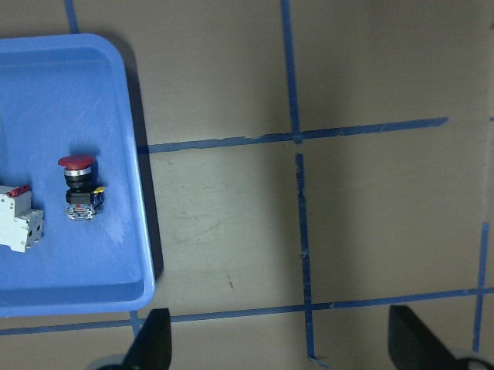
fingertip-to-blue tray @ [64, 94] displacement ... left by 0.214 m, up by 0.133 m and forward by 0.244 m
